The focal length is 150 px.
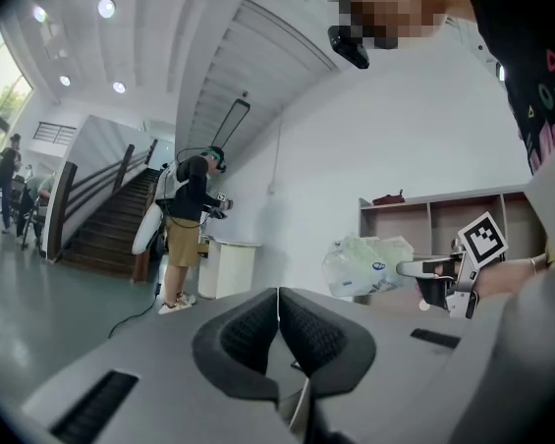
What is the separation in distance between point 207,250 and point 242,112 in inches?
71.28

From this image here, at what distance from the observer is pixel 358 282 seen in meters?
0.204

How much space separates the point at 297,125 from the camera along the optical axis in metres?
1.486

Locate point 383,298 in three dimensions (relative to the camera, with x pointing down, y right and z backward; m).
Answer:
(0.386, 0.530, -0.608)

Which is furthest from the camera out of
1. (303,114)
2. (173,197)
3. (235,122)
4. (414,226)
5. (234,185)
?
(234,185)

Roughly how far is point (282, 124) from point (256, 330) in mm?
2184

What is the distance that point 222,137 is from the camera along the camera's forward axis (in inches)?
88.25

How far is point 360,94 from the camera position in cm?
84.6

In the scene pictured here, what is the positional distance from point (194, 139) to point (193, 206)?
234.3cm

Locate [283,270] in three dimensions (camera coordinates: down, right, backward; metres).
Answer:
(0.439, 0.053, -1.300)

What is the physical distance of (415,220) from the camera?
56.0cm

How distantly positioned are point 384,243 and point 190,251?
4.385ft

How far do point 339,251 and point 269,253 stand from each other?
53.32 inches

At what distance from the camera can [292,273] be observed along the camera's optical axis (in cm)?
120.6

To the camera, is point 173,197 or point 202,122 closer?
point 173,197

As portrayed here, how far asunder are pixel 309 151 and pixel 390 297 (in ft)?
4.082

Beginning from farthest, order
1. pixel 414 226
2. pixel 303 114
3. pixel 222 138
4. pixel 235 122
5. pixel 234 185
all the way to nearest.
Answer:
pixel 234 185, pixel 222 138, pixel 235 122, pixel 303 114, pixel 414 226

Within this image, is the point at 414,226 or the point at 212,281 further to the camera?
the point at 212,281

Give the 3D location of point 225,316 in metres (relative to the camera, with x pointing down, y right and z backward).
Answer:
(0.049, -0.027, -0.067)

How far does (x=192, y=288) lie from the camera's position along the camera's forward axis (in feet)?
5.811

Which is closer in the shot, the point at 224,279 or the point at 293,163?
the point at 224,279

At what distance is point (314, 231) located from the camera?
1.082 m

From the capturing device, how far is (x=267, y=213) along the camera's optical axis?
1.696 meters
